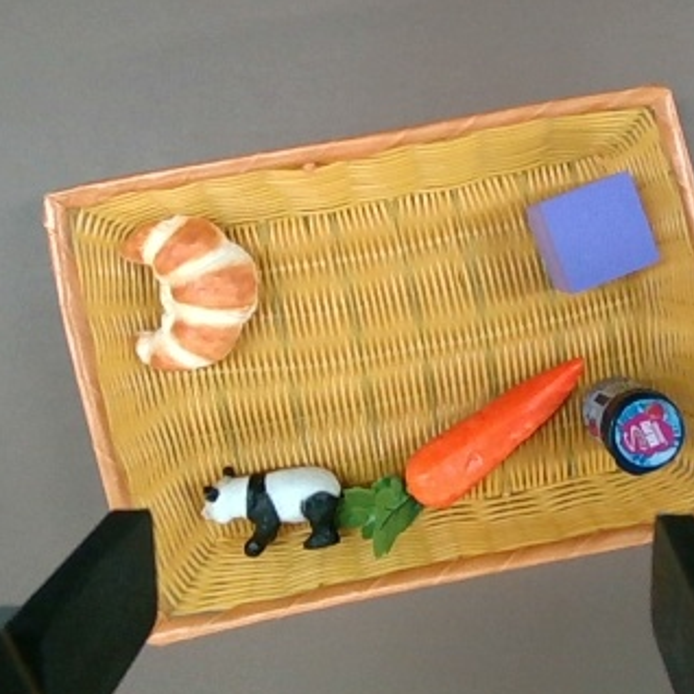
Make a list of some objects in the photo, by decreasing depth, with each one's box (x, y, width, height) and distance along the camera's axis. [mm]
1. toy panda figurine: [203, 467, 140, 90], 548 mm
2. orange toy carrot: [404, 358, 181, 150], 548 mm
3. toy croissant: [122, 216, 138, 155], 528 mm
4. purple block: [528, 172, 133, 120], 527 mm
5. small jar: [583, 378, 102, 98], 504 mm

